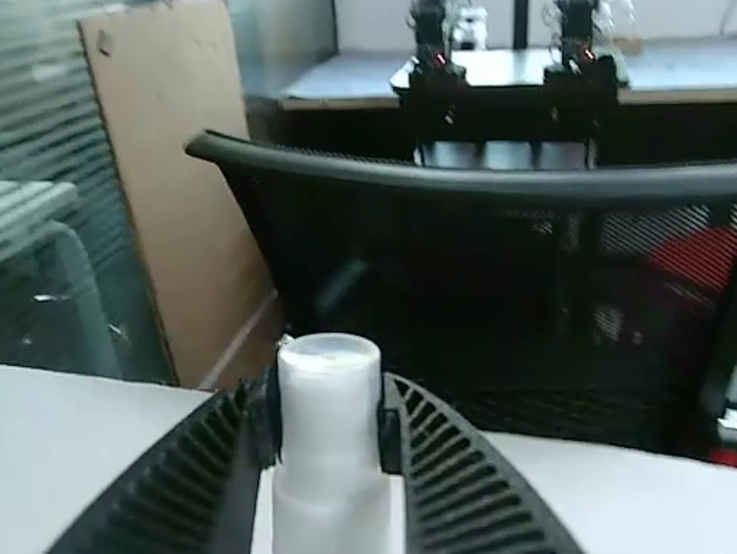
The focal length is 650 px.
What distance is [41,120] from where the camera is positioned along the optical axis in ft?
3.064

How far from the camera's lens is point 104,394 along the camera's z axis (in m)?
0.561

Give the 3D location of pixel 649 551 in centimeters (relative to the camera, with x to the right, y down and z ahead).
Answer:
(16.9, 16.5, 40.6)

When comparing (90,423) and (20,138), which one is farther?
(20,138)

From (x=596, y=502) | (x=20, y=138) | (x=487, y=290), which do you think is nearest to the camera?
(x=596, y=502)

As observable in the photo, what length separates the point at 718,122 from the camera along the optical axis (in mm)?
1628

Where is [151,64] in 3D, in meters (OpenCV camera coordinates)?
(-0.346, -0.338, 1.033)

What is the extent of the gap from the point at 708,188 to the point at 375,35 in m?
1.802

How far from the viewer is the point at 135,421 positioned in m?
0.525

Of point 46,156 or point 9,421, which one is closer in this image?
point 9,421

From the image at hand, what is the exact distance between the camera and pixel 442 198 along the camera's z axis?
501 mm

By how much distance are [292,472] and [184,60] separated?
111.8cm

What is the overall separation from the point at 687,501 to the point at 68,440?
45.0 cm

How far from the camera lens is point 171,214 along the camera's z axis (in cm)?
110.5

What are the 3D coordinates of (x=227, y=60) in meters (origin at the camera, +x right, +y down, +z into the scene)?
(-0.275, -0.423, 1.275)

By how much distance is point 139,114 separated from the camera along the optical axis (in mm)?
1007

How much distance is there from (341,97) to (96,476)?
4.271ft

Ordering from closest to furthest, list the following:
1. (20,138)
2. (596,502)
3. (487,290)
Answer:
(596,502) < (487,290) < (20,138)

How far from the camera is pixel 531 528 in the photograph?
0.290ft

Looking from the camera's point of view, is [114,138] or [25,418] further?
[114,138]

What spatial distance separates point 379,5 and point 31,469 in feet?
6.186

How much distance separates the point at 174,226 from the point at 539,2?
1.308 metres

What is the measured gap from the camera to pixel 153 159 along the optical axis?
3.447ft
